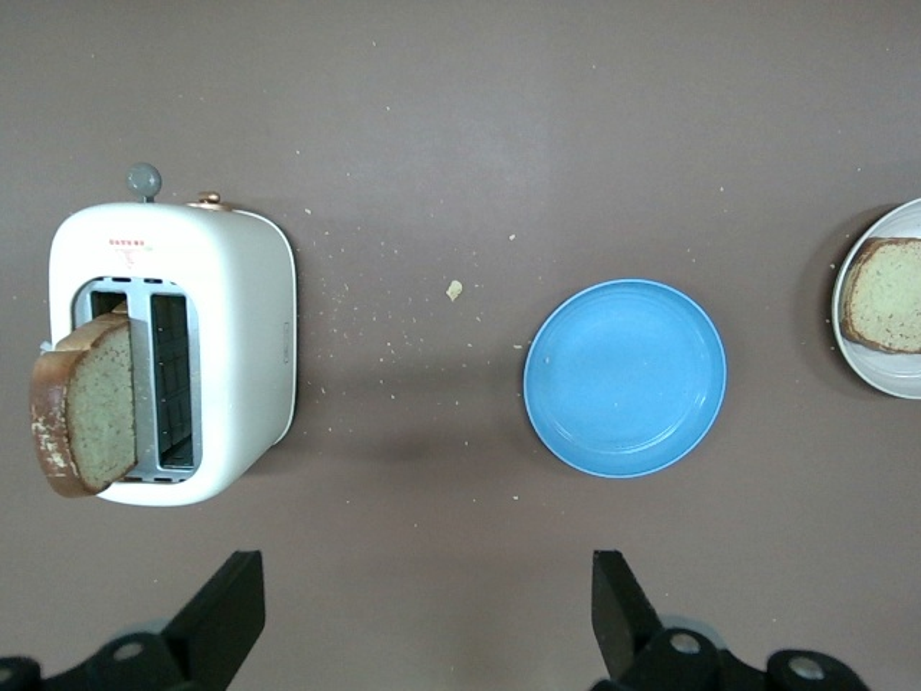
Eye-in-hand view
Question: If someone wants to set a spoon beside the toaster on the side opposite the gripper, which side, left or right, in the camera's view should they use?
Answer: left

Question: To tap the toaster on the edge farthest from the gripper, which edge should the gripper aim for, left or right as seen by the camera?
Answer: left

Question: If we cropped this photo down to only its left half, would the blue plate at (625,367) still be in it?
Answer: no

